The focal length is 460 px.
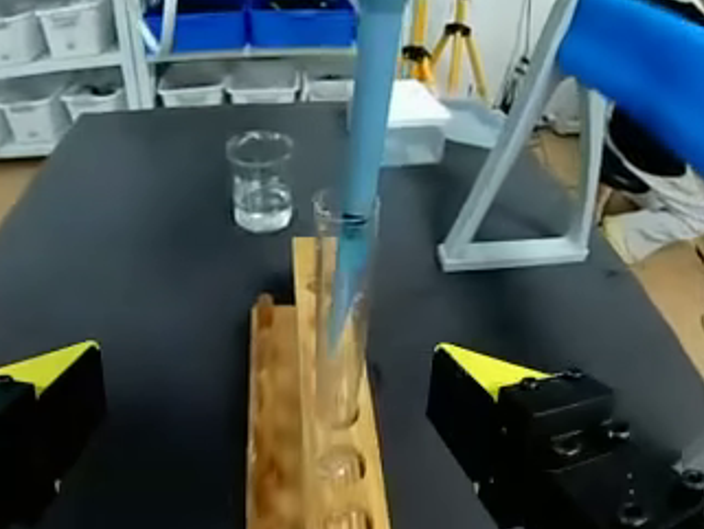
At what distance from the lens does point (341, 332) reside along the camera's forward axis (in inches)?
6.69

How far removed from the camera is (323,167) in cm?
55.0

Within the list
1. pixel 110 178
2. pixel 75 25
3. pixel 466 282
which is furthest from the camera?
pixel 75 25

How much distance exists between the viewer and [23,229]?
41.6 centimetres

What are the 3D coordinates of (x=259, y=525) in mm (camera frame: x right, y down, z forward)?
(-45, 153, 233)

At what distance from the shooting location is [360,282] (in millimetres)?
157

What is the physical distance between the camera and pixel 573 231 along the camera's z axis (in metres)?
0.439

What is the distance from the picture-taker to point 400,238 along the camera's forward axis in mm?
461

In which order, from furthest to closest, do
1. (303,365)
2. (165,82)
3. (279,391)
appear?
(165,82) → (279,391) → (303,365)

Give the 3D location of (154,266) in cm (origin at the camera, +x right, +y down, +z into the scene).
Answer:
(-18.1, 0.6, 40.2)

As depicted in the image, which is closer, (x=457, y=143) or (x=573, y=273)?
(x=573, y=273)

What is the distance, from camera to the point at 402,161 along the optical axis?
1.855 ft

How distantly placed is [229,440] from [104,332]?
0.144 metres

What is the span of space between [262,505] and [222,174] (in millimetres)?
394

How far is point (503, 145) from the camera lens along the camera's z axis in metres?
0.356

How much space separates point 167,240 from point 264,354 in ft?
0.614

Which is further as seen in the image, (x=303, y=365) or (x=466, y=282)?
(x=466, y=282)

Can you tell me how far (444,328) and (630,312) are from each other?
19.8 centimetres

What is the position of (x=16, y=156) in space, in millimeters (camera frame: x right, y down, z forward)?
(-1733, -509, 1897)

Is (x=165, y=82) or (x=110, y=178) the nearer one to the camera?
(x=110, y=178)

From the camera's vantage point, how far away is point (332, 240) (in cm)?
14.7

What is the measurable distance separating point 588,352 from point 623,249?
4.959 ft

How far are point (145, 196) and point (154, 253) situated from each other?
0.346 ft
